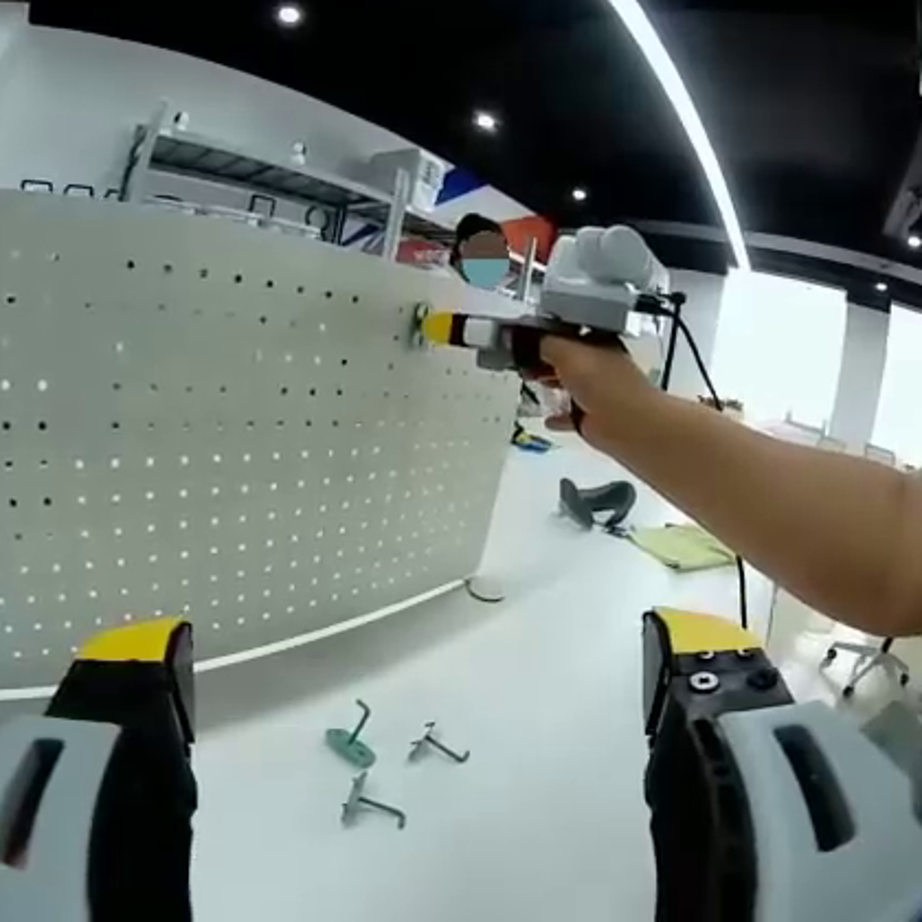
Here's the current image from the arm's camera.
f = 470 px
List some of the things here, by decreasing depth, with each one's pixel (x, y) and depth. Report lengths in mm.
office chair: [806, 433], 3899 mm
black plastic object: [615, 499], 897 mm
yellow-green cloth: [686, 545], 782 mm

